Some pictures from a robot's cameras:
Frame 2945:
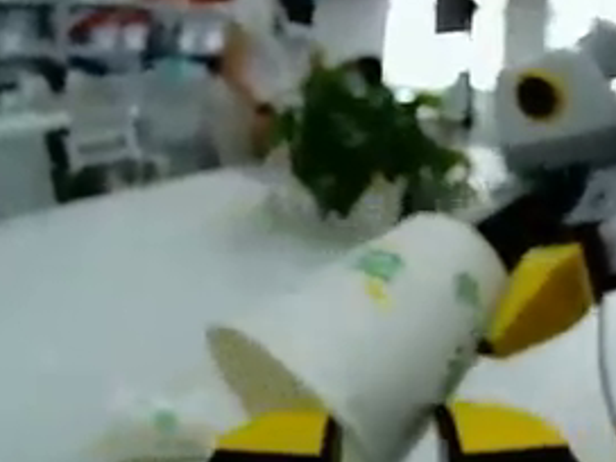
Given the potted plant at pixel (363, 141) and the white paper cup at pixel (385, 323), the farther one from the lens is the potted plant.
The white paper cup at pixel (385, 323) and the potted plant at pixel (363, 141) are seventy-one centimetres apart.
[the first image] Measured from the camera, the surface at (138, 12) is four hundred sixty-seven centimetres away.
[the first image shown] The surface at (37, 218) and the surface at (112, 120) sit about one hundred ninety-eight centimetres from each other.
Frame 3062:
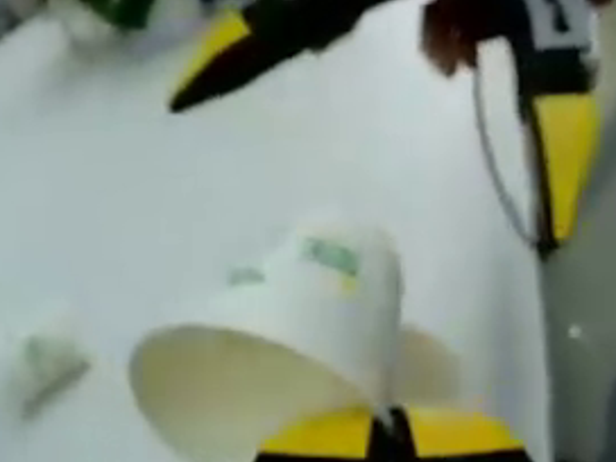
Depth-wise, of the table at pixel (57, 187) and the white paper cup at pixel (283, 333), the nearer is the white paper cup.
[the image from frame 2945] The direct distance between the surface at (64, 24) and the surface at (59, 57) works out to thirty-six centimetres.
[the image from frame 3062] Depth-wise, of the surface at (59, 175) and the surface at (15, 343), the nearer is the surface at (15, 343).
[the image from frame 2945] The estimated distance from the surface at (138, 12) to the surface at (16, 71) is one hundred fifty-one centimetres.
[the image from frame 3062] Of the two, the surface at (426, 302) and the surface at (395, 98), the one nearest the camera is the surface at (426, 302).
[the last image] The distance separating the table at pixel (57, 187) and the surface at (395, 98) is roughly forty-four centimetres.
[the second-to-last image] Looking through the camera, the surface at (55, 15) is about four hundred eight centimetres away.
